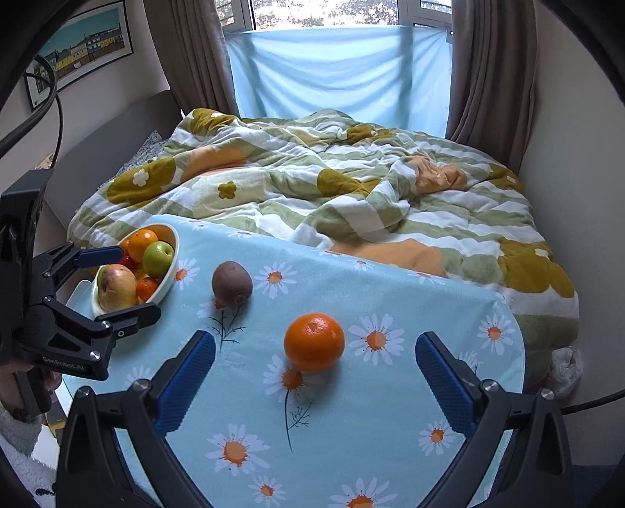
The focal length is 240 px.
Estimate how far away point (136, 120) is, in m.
0.93
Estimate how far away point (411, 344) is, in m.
0.23
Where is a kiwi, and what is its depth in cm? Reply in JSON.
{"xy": [233, 286], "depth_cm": 26.3}
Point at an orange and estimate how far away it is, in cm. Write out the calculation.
Position in the image: (313, 339)
Opposite edges: (284, 347), (344, 335)
Size in the image = √((344 − 284)² + (347 − 335)²) = 61 px
Actual size ≈ 5.6 cm
Depth = focal length × actual size / size in the image = 240 × 5.6 / 61 = 22.0 cm
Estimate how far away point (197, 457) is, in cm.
16.9
